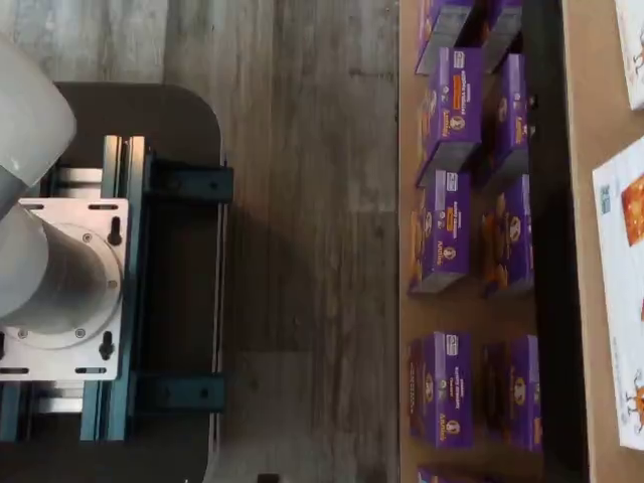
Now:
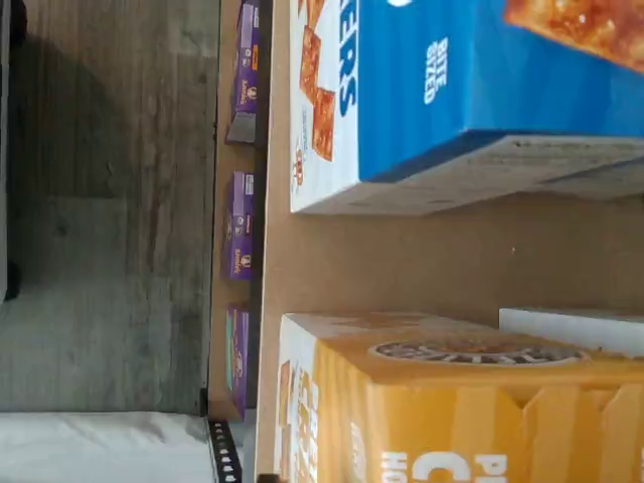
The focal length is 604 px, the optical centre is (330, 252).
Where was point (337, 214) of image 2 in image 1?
out of view
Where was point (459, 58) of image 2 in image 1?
out of view
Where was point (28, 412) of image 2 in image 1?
out of view
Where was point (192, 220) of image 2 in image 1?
[374, 372]
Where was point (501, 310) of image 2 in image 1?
out of view
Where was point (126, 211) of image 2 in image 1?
[311, 365]
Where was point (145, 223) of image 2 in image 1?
[329, 376]
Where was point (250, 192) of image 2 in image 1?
[452, 353]
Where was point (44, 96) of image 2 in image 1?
[239, 259]
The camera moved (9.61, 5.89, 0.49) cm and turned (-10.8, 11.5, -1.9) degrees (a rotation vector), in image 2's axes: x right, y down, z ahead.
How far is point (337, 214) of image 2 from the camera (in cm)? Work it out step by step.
Match in image 1: out of view, so can't triangulate
Estimated depth: about 33.1 cm
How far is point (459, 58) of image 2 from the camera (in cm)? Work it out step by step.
Match in image 1: out of view, so can't triangulate
Estimated depth: about 12.7 cm
